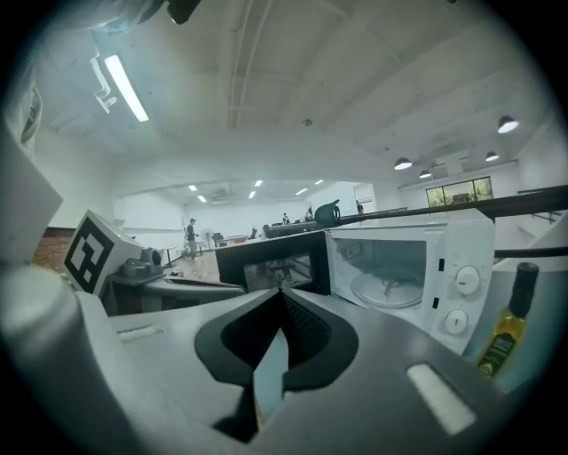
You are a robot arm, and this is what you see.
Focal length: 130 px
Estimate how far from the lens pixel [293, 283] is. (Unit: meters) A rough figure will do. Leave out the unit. 0.4
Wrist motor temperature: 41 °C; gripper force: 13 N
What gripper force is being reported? 13 N
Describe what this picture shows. A wide-angle view from a gripper shows a white microwave with its door open, a bottle to its right, a black-and-white square marker on the left, and a large bright room behind.
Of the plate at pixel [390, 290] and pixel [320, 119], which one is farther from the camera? pixel [320, 119]
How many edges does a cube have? A cube has 12 edges.
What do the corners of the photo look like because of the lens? Dark, with a rounded black border
